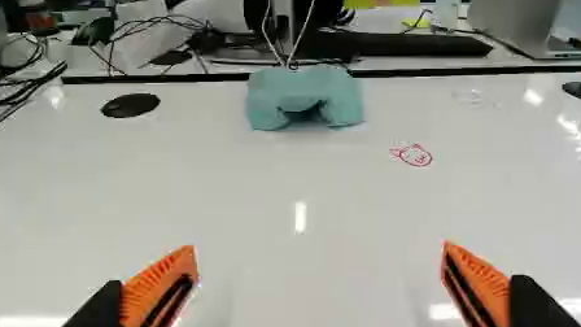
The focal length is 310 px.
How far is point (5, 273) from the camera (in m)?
0.261
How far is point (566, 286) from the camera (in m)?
0.265
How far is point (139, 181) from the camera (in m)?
0.366
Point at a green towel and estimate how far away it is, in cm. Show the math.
Position in the image: (324, 94)
Opposite edges: (247, 100), (360, 94)
Apparent size = √((360 − 247)² + (100 − 94)²) = 113 px
True size ≈ 17.7 cm
Distance = focal length × true size ÷ apparent size = 310 × 17.7 ÷ 113 = 48.6 cm
